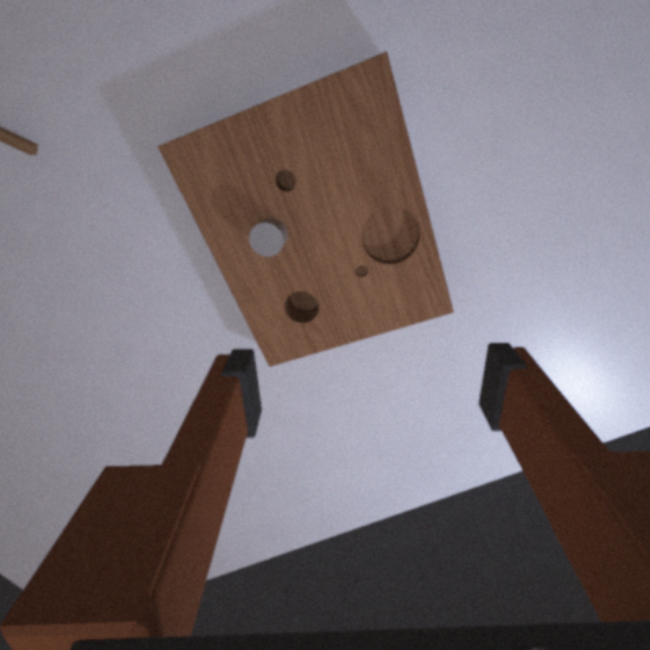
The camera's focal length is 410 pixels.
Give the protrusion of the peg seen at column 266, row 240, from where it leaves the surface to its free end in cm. 2.2
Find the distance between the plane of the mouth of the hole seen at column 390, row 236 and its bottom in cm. 1.2
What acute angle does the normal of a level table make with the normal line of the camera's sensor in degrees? 27
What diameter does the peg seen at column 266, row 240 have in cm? 2.8
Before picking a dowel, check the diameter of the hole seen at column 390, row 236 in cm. 5.1
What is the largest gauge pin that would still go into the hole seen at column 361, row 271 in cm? 1.1
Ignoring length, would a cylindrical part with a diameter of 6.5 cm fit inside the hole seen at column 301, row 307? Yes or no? No.
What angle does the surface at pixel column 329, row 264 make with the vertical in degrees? 90
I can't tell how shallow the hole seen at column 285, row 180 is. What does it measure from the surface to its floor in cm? 1.8
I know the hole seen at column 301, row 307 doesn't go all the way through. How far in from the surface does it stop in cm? 3.2
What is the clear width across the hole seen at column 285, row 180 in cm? 1.7
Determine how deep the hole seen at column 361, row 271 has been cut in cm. 0.6
